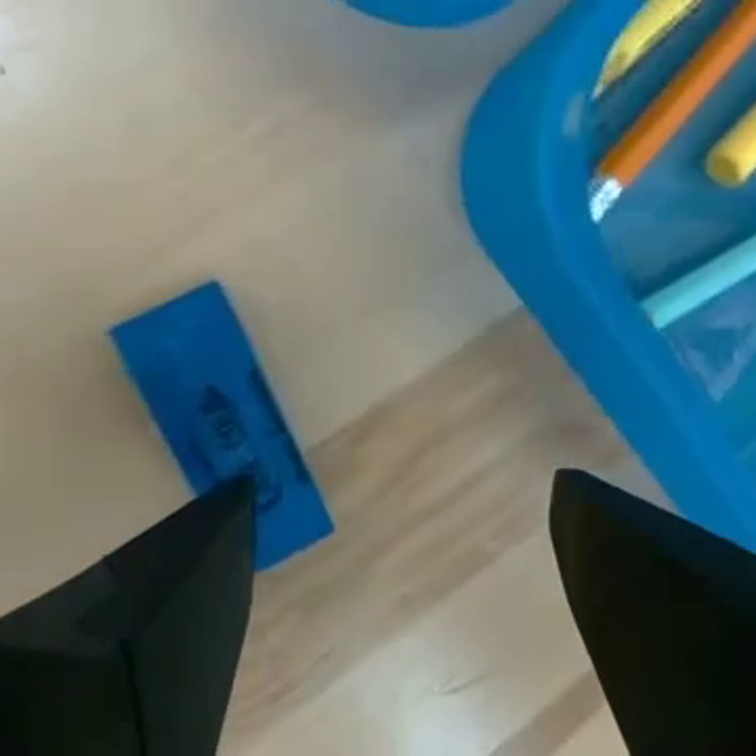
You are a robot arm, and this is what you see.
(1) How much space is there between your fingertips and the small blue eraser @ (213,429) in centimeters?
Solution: 3.6 centimeters.
